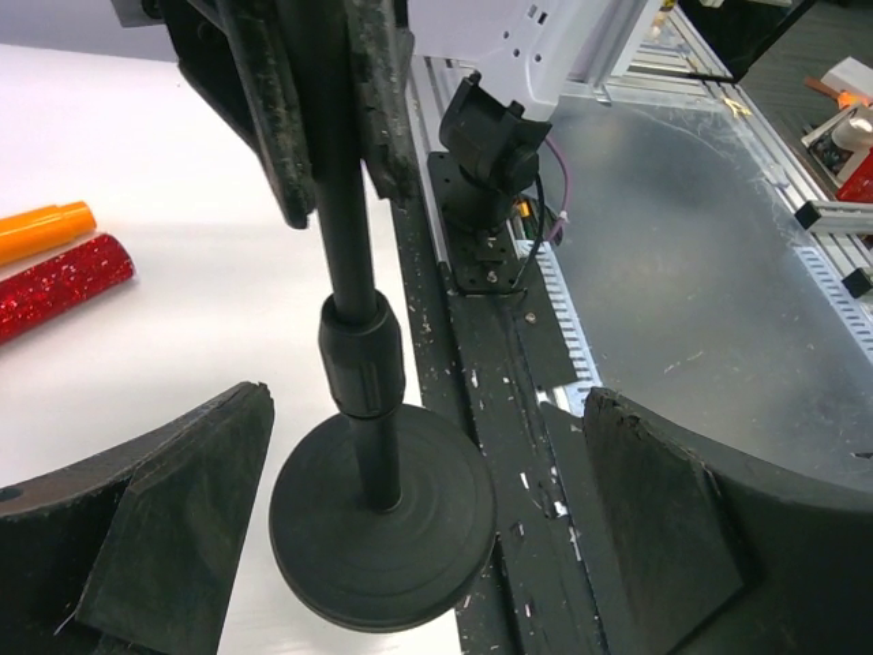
Input: Right or left: which way to slide the gripper toward the red glitter microphone at pixel (37, 294)?
Output: Left
Input: What is the projected distance from the fingertips to the red glitter microphone at pixel (37, 294) along the approach direction? A rough figure will do.
Output: 19 cm
